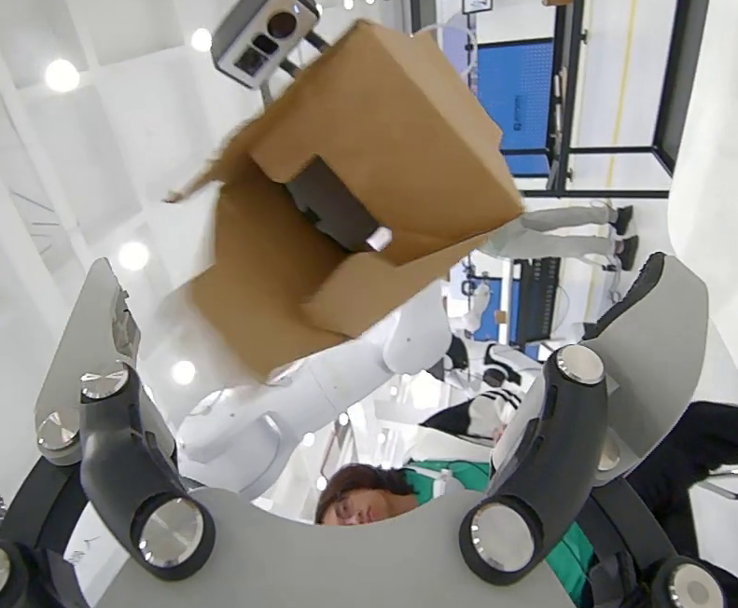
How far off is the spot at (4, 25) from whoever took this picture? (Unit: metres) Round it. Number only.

2.6

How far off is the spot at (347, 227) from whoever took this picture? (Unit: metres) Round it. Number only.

0.2

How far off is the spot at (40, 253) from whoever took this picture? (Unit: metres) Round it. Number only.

3.0

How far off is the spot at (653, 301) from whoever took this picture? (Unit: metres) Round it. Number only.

0.1

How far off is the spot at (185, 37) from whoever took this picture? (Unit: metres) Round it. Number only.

3.6

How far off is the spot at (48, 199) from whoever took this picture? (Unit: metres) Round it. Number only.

2.9

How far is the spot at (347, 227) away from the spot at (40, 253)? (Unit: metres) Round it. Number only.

3.6

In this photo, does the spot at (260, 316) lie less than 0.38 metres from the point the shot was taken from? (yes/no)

yes

